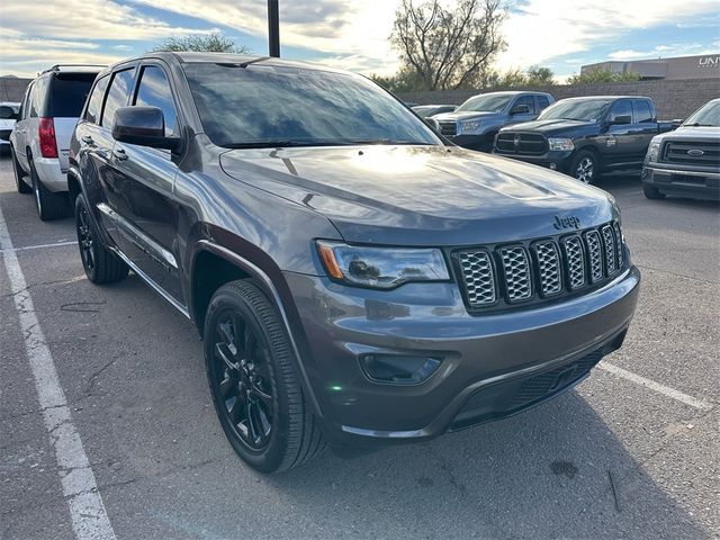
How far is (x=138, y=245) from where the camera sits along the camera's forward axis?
3674 millimetres

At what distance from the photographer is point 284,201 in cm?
229

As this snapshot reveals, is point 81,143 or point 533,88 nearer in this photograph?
point 81,143

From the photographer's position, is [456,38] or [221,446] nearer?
[221,446]

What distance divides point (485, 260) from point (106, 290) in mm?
4021

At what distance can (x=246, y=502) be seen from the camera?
242cm

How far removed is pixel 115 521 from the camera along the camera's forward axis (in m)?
2.30

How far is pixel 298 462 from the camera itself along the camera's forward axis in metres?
2.41

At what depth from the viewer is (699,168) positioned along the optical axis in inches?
353

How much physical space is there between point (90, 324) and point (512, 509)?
3.33 m

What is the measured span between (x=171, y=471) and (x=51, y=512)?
1.60 ft

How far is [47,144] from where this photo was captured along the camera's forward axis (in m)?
7.29

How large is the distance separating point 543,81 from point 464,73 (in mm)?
5336

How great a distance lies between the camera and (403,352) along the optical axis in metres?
1.98

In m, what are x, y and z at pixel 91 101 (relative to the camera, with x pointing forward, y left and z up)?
(5.05, 2.36, 1.48)

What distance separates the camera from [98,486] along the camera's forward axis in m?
2.50

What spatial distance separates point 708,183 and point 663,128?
3.94 m

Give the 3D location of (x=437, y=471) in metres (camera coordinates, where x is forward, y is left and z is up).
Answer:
(2.64, -0.35, -0.93)

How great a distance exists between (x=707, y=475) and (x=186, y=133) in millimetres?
3030

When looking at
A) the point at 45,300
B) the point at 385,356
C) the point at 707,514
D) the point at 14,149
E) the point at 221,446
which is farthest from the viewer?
the point at 14,149

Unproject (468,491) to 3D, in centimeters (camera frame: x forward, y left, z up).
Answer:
(251, -48, -97)

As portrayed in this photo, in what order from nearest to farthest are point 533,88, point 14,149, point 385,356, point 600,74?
point 385,356
point 14,149
point 533,88
point 600,74
